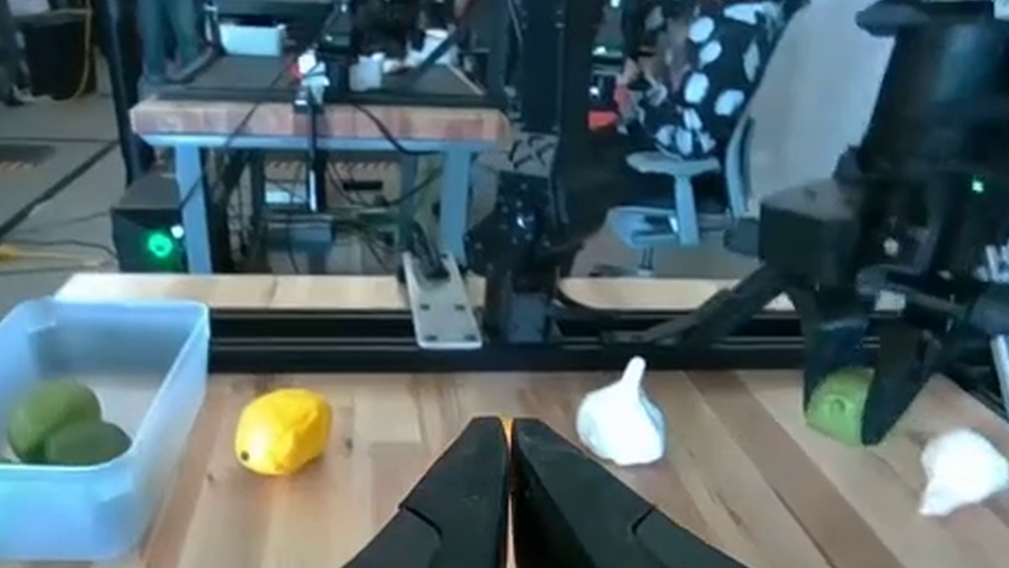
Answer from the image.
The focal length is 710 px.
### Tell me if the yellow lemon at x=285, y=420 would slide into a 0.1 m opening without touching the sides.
yes

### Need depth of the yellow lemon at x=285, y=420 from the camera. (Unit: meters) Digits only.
0.419

